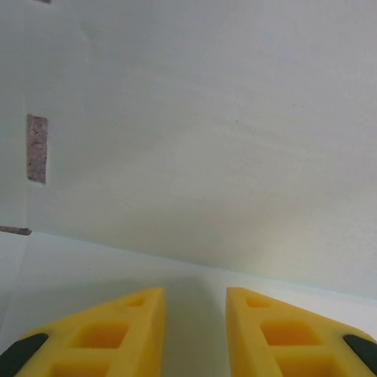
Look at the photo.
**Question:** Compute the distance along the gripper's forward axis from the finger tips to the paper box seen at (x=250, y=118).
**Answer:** Approx. 0.013 metres.

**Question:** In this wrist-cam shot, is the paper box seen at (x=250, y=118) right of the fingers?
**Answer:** Yes.

